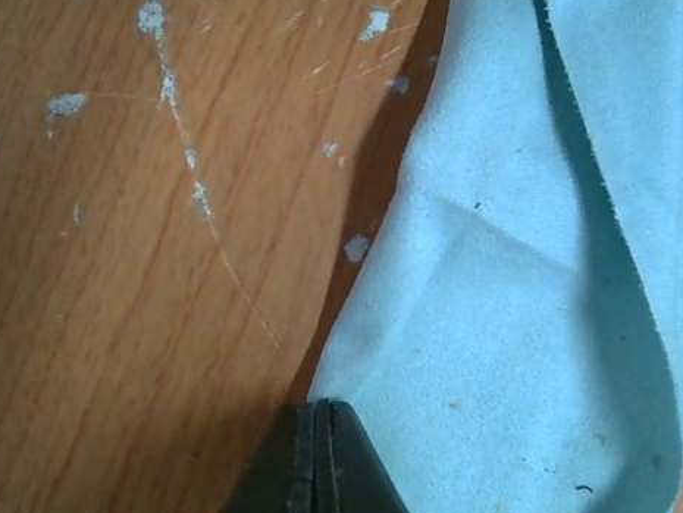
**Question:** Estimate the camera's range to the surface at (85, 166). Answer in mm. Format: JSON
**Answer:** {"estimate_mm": 95}

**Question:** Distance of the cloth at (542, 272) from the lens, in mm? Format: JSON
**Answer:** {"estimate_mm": 105}

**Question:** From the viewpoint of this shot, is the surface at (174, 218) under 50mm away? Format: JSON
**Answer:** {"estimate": false}

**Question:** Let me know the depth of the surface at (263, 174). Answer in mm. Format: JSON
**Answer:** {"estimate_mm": 99}

